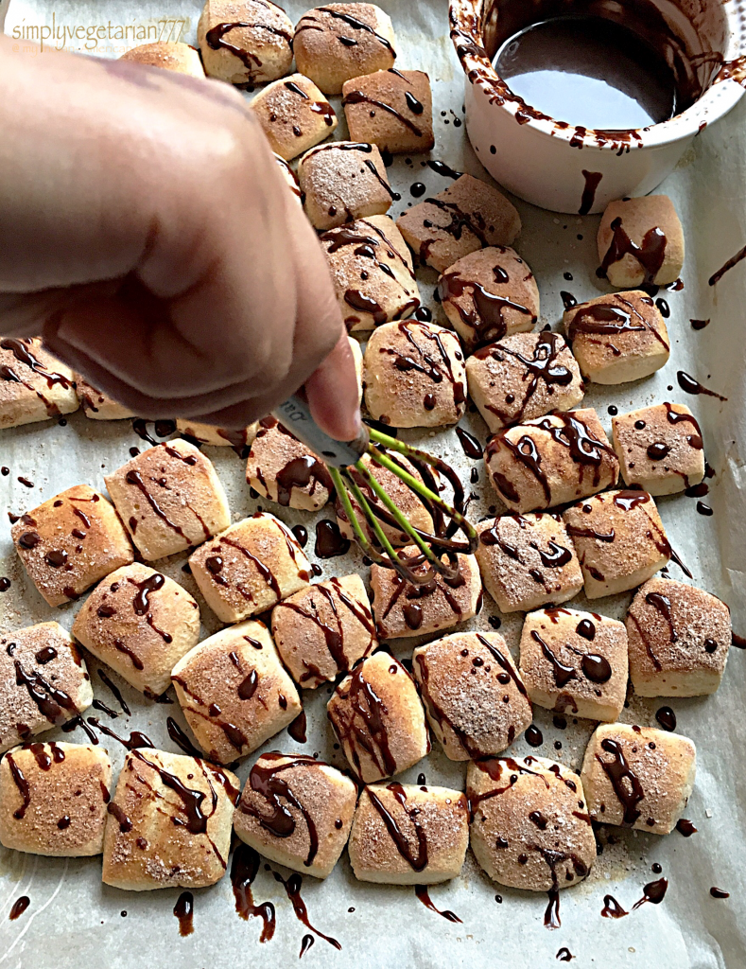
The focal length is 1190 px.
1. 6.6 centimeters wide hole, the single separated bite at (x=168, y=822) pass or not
yes
